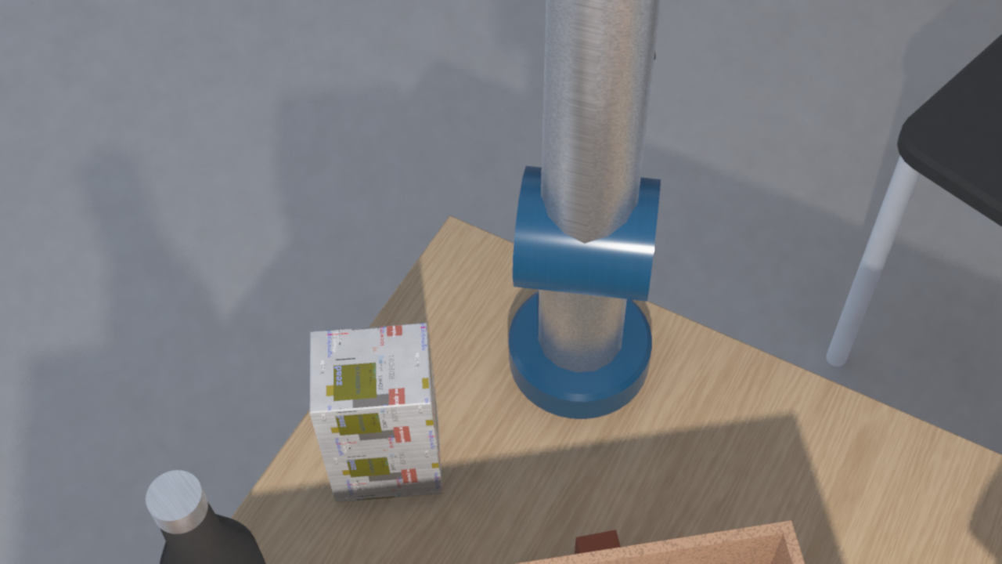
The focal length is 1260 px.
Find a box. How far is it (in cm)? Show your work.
Location: (376, 411)
Opposite edges: (311, 417), (436, 408)
Apparent size = sqrt((436 - 311)**2 + (417 - 408)**2) = 125 px
Real size ~ 8.2 cm
Depth = focal length * real size / apparent size = 1260 * 8.2 / 125 = 82.7 cm
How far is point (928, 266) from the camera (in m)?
1.850
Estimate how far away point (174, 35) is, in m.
2.152
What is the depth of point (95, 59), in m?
2.123
